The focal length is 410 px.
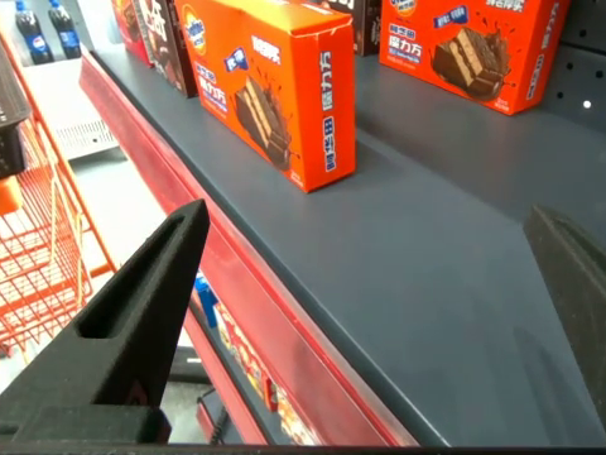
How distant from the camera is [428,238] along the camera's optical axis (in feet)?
0.756

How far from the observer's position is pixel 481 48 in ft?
1.185

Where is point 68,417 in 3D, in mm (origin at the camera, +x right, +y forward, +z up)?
(-34, 64, -28)

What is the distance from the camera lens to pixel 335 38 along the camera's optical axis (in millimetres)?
237

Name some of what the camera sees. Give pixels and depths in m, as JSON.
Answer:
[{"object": "shelf", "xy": [445, 264], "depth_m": 0.214}]

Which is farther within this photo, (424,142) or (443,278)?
(424,142)

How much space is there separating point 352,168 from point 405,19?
239 mm

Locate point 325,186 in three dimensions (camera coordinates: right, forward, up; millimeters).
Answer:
(16, 281, 28)

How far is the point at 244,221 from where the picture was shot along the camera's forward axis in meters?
0.259

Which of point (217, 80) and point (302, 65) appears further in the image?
point (217, 80)

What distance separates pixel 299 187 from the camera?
11.10 inches

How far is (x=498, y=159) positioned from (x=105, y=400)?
29.1 cm

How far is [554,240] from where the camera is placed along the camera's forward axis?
0.102 meters

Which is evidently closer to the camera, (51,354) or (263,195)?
(51,354)

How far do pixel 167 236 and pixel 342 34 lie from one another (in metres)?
0.184

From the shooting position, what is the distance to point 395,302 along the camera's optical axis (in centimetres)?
19.9

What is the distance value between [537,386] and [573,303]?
0.083 metres

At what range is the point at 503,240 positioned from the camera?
0.222 m
